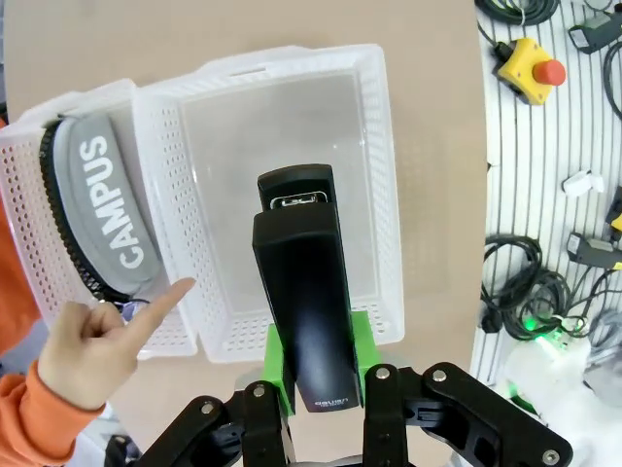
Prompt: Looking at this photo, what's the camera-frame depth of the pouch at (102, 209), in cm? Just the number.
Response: 32.7

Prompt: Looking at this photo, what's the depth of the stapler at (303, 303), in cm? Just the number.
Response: 11.5

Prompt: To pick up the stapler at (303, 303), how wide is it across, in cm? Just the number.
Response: 2.7

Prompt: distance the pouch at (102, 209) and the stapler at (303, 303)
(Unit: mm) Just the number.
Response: 309

